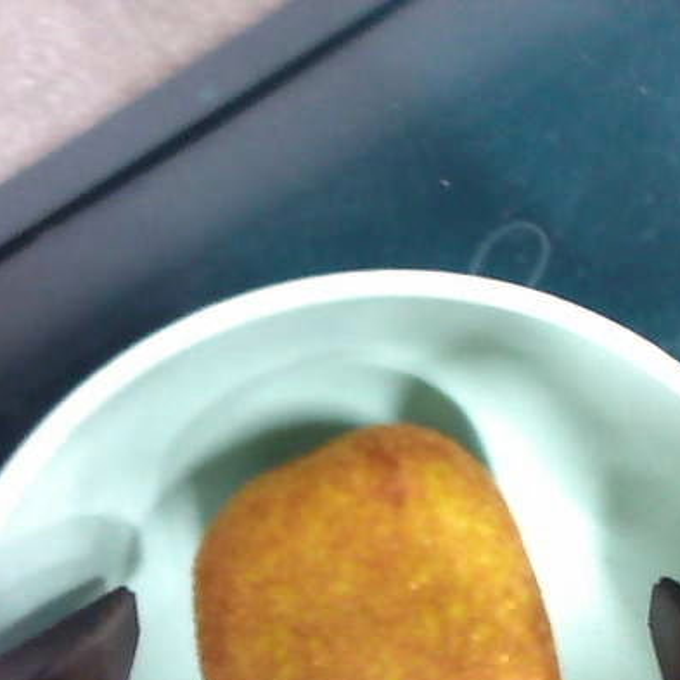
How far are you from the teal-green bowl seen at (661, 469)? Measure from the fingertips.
The Euclidean distance from the gripper fingertips to the teal-green bowl is 4.6 centimetres.
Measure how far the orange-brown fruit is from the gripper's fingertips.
Straight-line range from the fingertips to the orange-brown fruit: 1.5 centimetres.
